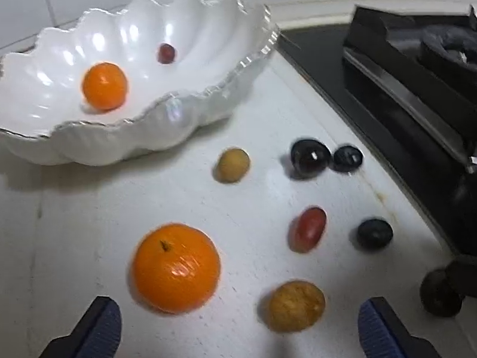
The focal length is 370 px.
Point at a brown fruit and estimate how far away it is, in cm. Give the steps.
Pixel: (297, 303)
Edges: (296, 280), (296, 331)
Size in the image = 331 - 280 = 51 px
True size ≈ 2.5 cm
Depth = focal length · true size / size in the image = 370 · 2.5 / 51 = 18.1 cm
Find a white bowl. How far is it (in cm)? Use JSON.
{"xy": [35, 111], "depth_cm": 31.3}
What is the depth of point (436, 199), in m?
0.223
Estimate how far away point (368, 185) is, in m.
0.244
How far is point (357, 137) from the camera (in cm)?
28.2
